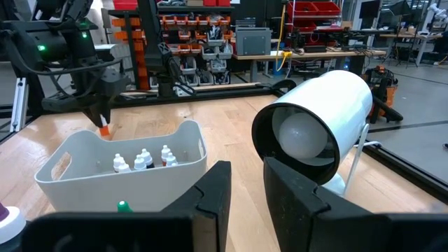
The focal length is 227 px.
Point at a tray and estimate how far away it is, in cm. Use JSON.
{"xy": [83, 165], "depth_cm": 35.8}
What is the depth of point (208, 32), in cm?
195.1
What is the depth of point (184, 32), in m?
1.895
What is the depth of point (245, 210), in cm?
30.4
